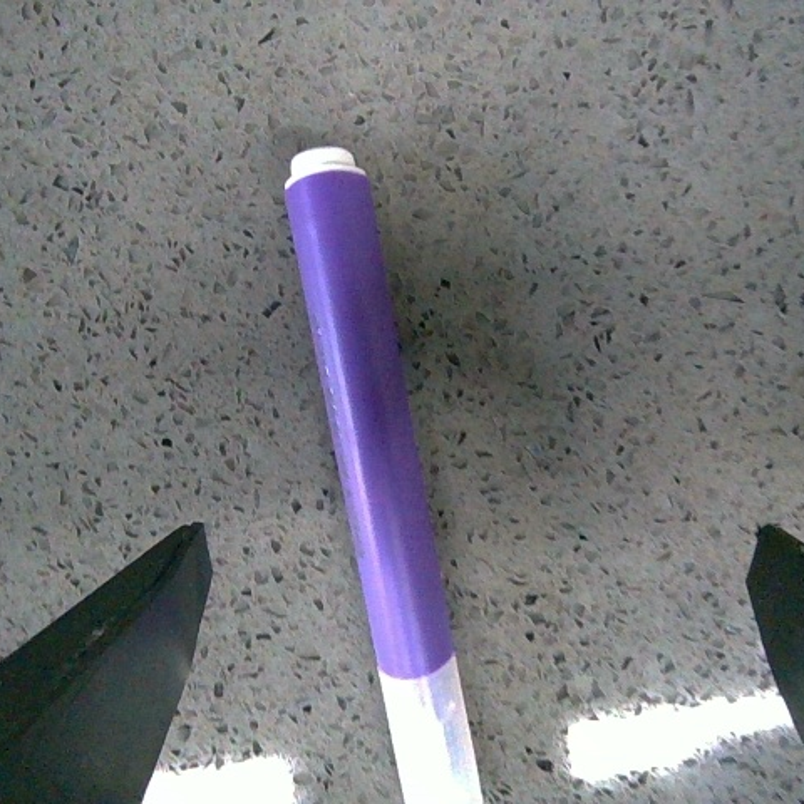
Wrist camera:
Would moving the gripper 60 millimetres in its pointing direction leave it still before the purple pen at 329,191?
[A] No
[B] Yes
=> A
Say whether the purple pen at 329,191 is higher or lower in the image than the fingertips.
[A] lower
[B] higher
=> B
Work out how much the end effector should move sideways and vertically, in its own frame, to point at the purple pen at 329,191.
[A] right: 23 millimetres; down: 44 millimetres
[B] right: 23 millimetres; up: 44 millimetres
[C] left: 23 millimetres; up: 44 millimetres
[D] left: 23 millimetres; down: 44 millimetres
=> C
